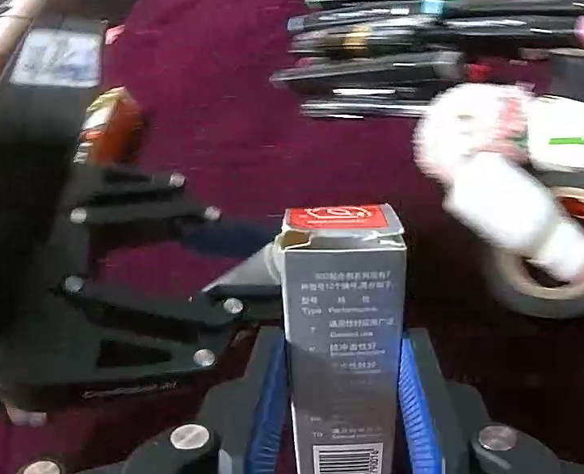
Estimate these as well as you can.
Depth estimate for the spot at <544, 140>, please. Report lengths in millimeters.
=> roughly 171 millimeters
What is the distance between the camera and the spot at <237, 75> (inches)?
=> roughly 15.9 inches
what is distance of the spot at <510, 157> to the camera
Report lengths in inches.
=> roughly 7.4 inches
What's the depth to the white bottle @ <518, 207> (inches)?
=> roughly 6.1 inches
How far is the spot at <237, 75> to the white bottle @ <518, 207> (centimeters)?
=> roughly 30.6 centimeters
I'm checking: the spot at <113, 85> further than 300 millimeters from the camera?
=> yes
